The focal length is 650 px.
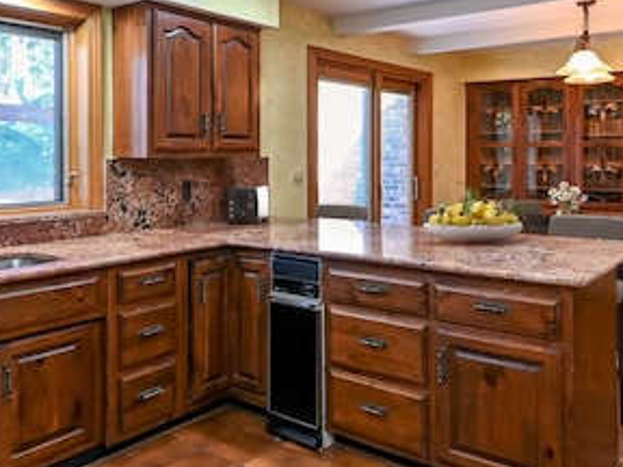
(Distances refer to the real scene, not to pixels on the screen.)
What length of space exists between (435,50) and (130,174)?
3.19 meters

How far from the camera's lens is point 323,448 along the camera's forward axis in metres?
2.87

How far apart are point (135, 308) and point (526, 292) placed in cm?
158

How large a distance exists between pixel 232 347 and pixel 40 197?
124 centimetres

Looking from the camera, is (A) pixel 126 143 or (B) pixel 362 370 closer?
(B) pixel 362 370

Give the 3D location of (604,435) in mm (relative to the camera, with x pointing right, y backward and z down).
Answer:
(1075, -2489, 730)

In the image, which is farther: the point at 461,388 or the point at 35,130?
the point at 35,130

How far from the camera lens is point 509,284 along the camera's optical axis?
7.43 ft

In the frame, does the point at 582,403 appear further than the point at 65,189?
No

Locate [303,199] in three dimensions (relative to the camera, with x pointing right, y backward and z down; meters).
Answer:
(-0.05, -4.66, -0.25)

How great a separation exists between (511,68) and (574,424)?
4.74 meters

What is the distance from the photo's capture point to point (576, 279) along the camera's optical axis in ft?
6.95

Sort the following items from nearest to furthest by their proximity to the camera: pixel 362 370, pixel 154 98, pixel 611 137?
pixel 362 370 → pixel 154 98 → pixel 611 137

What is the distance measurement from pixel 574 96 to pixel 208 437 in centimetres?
464

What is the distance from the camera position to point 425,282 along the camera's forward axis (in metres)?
2.48

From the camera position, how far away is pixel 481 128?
656cm

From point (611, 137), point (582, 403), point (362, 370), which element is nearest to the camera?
point (582, 403)

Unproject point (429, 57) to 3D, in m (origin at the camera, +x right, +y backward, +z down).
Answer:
(1.11, -5.97, -1.66)

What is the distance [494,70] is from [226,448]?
4.79 m

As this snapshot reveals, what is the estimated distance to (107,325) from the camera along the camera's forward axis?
2.71 m

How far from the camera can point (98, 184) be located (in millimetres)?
3412

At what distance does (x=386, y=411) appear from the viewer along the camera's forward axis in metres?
2.65

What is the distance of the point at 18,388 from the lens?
8.02 ft
